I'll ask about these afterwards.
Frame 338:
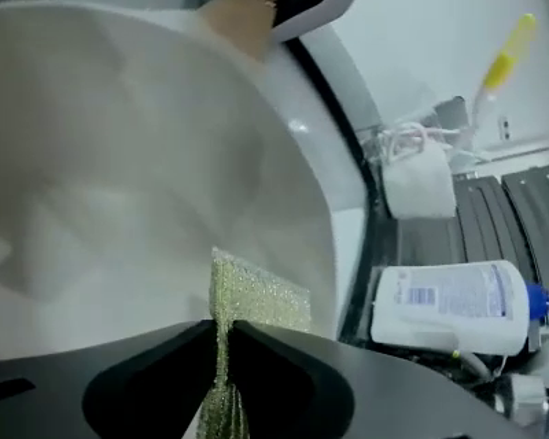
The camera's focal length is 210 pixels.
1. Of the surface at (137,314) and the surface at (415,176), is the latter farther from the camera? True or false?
true
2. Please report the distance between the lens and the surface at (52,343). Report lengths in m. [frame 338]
approx. 0.071 metres
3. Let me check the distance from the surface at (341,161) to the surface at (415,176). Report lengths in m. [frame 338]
approx. 0.103 metres
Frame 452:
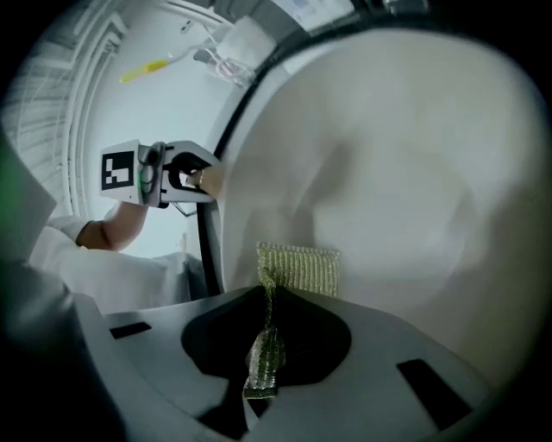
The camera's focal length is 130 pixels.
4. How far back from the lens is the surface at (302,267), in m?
approx. 0.116 metres
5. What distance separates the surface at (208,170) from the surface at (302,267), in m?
approx. 0.188 metres
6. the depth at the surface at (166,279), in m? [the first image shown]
approx. 0.139 metres
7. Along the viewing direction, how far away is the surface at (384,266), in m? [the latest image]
approx. 0.095 metres
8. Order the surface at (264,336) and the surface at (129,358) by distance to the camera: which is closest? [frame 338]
the surface at (129,358)
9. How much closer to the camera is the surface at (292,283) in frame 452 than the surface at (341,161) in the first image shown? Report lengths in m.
0.136 metres
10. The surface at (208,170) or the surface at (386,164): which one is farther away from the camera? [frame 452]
the surface at (208,170)
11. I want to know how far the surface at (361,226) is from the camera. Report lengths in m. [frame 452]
approx. 0.120 metres
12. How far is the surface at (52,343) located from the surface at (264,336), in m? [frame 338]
approx. 0.132 metres
